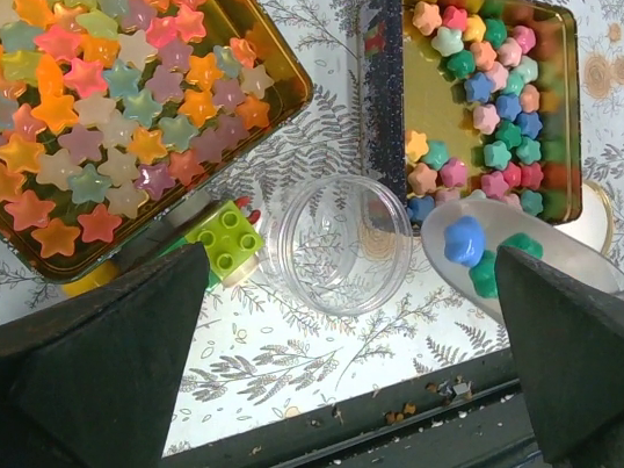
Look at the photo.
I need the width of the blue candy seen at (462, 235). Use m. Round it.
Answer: about 0.02 metres
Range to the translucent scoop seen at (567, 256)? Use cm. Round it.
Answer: about 25 centimetres
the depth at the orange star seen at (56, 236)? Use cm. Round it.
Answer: about 26 centimetres
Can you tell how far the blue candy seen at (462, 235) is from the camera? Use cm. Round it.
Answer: about 23 centimetres
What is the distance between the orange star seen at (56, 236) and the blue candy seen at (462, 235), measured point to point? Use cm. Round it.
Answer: about 21 centimetres
